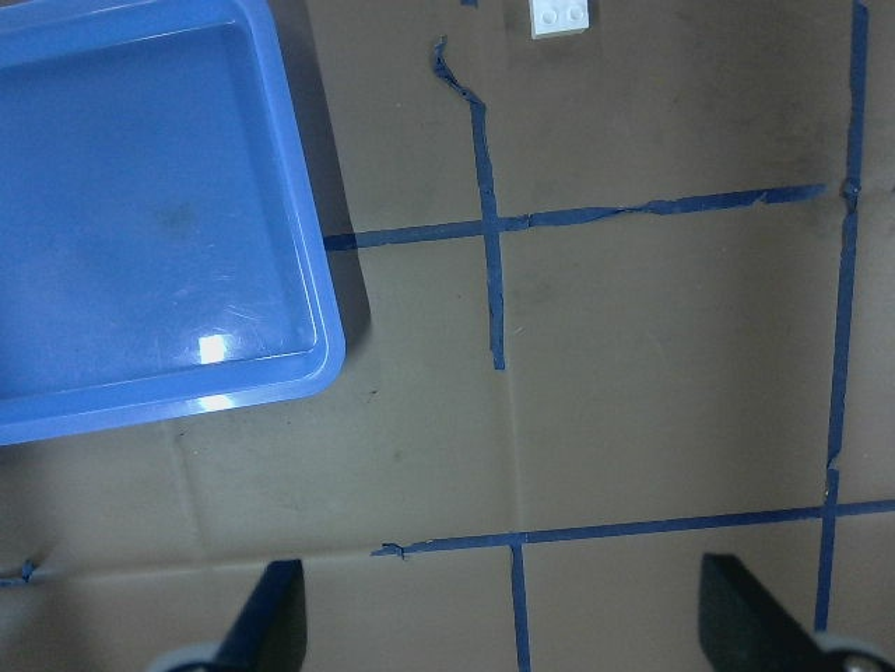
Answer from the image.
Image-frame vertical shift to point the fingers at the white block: up
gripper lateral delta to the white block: right: 0.050 metres
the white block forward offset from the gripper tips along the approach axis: 0.240 metres
